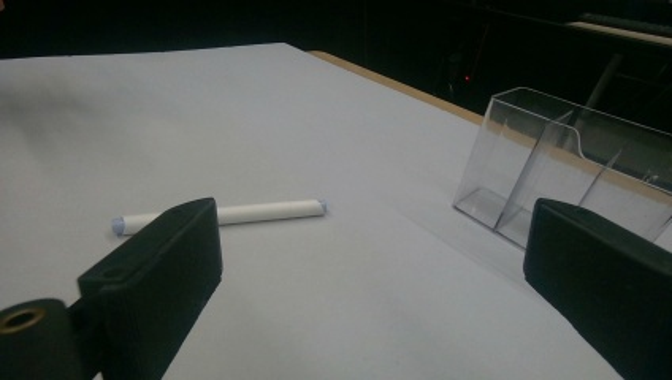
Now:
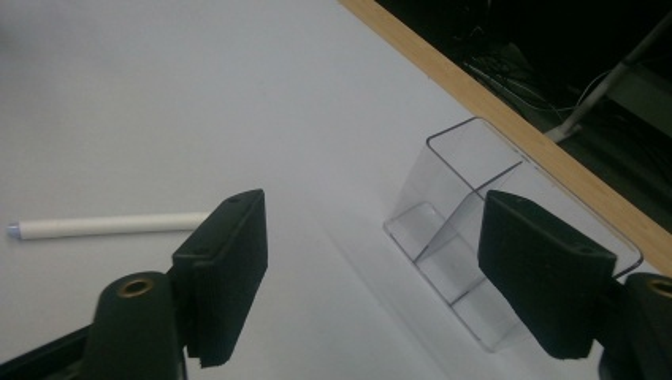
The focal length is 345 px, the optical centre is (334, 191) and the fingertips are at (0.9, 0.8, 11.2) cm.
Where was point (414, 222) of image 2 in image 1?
[479, 202]
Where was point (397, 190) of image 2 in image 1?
[454, 182]
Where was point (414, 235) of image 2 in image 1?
[484, 211]
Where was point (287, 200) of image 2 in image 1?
[357, 194]
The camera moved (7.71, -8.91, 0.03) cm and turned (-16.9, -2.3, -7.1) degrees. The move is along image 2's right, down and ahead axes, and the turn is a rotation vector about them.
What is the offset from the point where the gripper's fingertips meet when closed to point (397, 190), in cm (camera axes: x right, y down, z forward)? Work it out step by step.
Same point in image 1: (454, 182)
Lens distortion: small
With the camera's turn undone = (454, 182) rotated by (16.9, 2.3, 7.1) degrees = (483, 93)
Parallax in y = 93 - 190 = -97 px
Pixels from centre = 93 - 191 = -98 px
Depth = (focal length × move down - pixels from centre × move ahead) / parallax = (345 × (-8.91) - (-98) × 0.03) / (-97) = (-3073.95 - (-2.94)) / (-97) = -3071.01 / (-97) = 31.7 cm
Right of the camera = (x - centre x) × depth / focal length = (397 - 334) × 31.7 / 345 = 5.8 cm
Down from the camera = (y - centre y) × depth / focal length = (190 - 191) × 31.7 / 345 = -0.1 cm
Offset = (right, down, depth) - fingertips = (5.8, -0.1, 31.7) - (0.9, 0.8, 11.2) = (4.9, -0.9, 20.5) cm
Would the fingertips close on that exact spot? no
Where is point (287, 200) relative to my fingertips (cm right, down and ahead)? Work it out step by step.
Same point in image 1: (357, 194)
Lens distortion: small
With the camera's turn undone = (357, 194) rotated by (16.9, 2.3, 7.1) degrees = (378, 93)
Parallax in y = 93 - 200 = -107 px
Pixels from centre = 93 - 191 = -98 px
Depth = (focal length × move down - pixels from centre × move ahead) / parallax = (345 × (-8.91) - (-98) × 0.03) / (-107) = (-3073.95 - (-2.94)) / (-107) = -3071.01 / (-107) = 28.7 cm
Right of the camera = (x - centre x) × depth / focal length = (287 - 334) × 28.7 / 345 = -3.9 cm
Down from the camera = (y - centre y) × depth / focal length = (200 - 191) × 28.7 / 345 = 0.7 cm
Offset = (right, down, depth) - fingertips = (-3.9, 0.7, 28.7) - (0.9, 0.8, 11.2) = (-4.8, -0.1, 17.5) cm
Would the fingertips close on that exact spot? no
